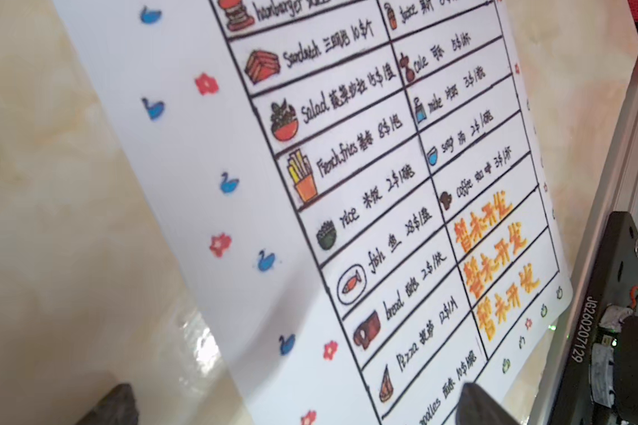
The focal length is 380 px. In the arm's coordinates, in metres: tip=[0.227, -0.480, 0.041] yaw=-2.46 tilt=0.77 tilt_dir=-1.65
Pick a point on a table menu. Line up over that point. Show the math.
Table menu: at (349, 119)
Going straight down, the gripper lands at: (251, 366)
Gap right in the picture ≈ 0.039 m
Gap up in the picture ≈ 0.077 m
Picture right, in the arm's axes = (cos(yaw), sin(yaw)) = (cos(-2.46), sin(-2.46)) = (-0.777, -0.630)
Picture up, in the arm's axes = (-sin(yaw), cos(yaw)) = (0.630, -0.777)
Move = gap right · picture right + gap up · picture up = 0.039 · (-0.777, -0.630) + 0.077 · (0.630, -0.777) = (0.018, -0.084) m
Goal = tip + move = (0.227, -0.480) + (0.018, -0.084) = (0.245, -0.564) m
Length of the move = √(0.018² + (-0.084)²) = 0.086 m
Lined up before moving (within 0.02 m)? 0.086 ≥ 0.02, so no
